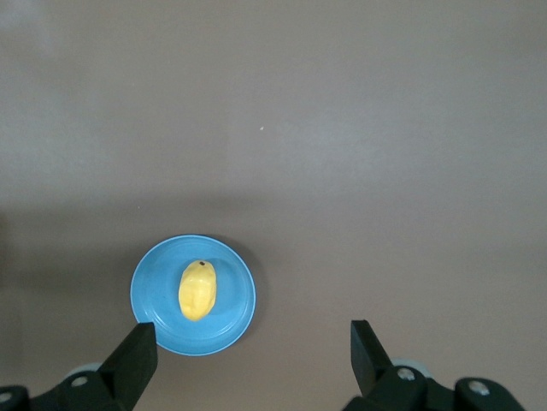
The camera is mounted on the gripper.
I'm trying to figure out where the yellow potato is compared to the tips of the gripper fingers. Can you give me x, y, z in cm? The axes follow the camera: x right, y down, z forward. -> (-10.0, 5.0, 31.3)
